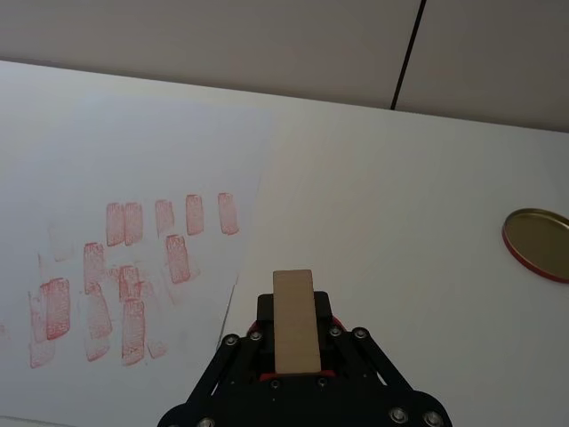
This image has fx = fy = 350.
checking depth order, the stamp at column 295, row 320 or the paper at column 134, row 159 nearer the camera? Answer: The stamp
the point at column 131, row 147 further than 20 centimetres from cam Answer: Yes
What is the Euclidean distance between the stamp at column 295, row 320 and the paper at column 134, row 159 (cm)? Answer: 23.3 centimetres
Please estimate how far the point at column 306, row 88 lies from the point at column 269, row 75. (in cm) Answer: 4.3 centimetres
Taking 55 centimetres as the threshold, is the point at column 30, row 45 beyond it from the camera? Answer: No
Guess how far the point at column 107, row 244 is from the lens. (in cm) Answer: 25.1 centimetres
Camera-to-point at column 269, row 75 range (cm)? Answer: 38.6 centimetres
